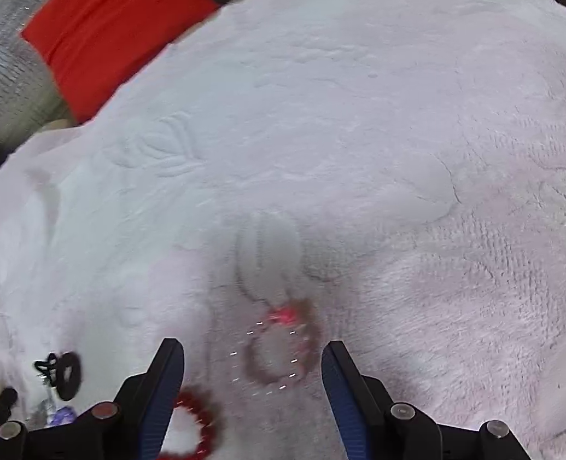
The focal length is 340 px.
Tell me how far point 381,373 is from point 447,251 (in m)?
0.070

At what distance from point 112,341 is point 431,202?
0.812ft

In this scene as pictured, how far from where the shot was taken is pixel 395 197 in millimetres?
186

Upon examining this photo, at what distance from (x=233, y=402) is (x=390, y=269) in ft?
0.368

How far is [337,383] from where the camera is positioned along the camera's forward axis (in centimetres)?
9.0

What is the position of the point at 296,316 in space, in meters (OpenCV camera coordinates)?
(0.008, 0.047, 0.178)

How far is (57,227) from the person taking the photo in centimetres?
38.7

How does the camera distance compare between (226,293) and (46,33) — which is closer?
(226,293)

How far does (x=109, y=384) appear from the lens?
21.4cm

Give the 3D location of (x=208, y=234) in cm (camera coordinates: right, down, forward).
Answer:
(-5.1, 0.3, 23.0)

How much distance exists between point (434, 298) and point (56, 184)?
1.794ft

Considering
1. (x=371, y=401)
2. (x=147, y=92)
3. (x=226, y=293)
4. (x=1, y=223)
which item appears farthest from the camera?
(x=1, y=223)

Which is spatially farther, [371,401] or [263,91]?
[263,91]

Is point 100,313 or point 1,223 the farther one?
point 1,223

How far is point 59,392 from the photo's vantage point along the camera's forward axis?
237 millimetres

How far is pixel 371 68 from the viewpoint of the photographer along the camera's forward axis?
0.788 feet

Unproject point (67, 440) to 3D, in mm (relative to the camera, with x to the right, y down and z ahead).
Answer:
(-48, 47, 54)

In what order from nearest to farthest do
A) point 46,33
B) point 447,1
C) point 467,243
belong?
point 467,243 < point 447,1 < point 46,33

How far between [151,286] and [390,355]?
173 millimetres

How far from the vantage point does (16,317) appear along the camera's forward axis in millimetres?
355

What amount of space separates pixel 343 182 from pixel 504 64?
164 mm

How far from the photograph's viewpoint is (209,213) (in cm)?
23.8

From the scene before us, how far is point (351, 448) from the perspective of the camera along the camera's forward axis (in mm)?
71
